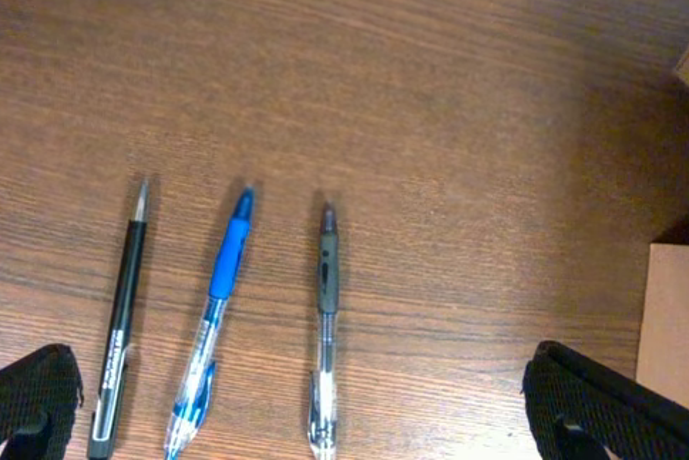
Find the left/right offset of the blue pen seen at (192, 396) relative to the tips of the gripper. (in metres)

left 0.057

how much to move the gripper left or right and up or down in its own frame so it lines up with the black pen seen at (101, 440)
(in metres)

left 0.099; down 0.126

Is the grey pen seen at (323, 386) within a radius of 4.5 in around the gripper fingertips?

No.

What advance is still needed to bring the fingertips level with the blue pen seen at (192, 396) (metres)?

0.091

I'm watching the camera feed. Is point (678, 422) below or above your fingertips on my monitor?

Below.

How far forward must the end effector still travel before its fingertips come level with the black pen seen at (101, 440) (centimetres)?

7.7

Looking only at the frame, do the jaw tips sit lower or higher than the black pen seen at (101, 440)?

Higher.

